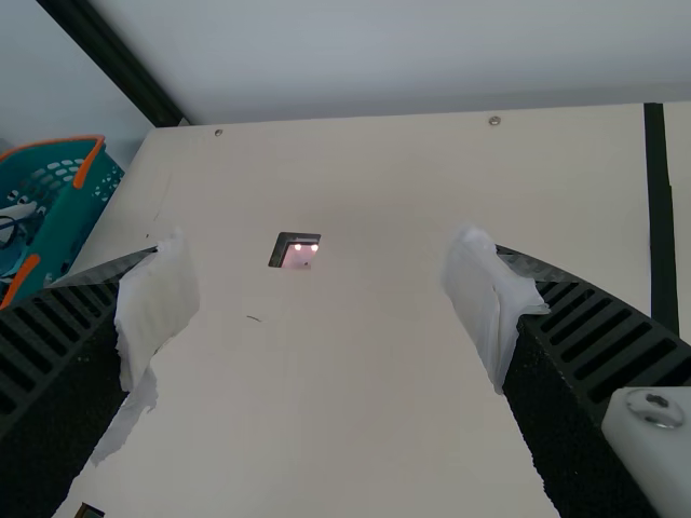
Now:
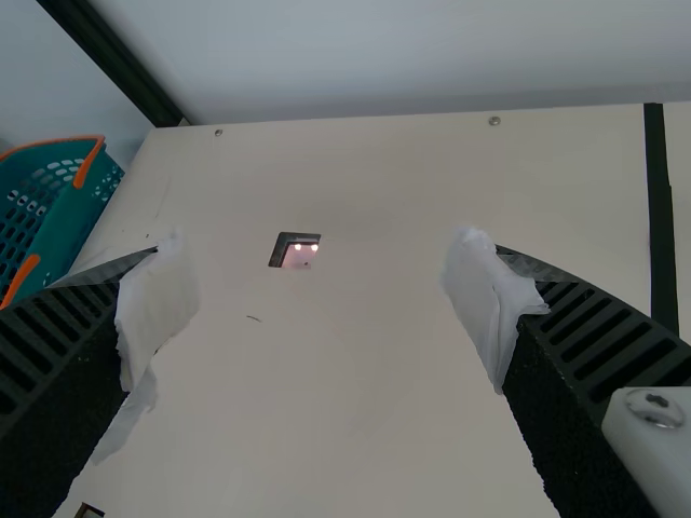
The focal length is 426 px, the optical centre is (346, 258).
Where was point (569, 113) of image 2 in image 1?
[569, 114]
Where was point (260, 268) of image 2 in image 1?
[260, 268]
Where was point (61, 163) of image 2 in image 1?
[60, 163]
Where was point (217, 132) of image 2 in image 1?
[217, 132]
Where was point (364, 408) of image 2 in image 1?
[364, 409]
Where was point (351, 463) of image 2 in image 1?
[351, 464]
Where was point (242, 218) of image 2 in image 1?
[242, 218]
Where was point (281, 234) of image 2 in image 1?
[281, 234]
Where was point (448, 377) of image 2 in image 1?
[448, 377]
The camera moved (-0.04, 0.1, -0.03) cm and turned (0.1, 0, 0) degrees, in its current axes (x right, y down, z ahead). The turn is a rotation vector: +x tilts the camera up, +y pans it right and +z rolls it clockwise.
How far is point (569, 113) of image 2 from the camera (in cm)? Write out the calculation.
Same point in image 1: (569, 114)
Lens distortion: small
With the camera's turn undone = (569, 114) rotated by (-0.1, 0, 0) degrees = (569, 115)
Disparity in y = 115 - 113 = 2 px, too small to triangulate
Depth by eye: about 49.8 cm
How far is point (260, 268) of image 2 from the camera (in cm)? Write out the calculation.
Same point in image 1: (260, 268)
Lens distortion: small
With the camera's turn undone = (260, 268) rotated by (-0.1, 0, 0) degrees = (260, 269)
Disparity in y = 269 - 268 = 1 px, too small to triangulate
Depth by eye: about 55.0 cm
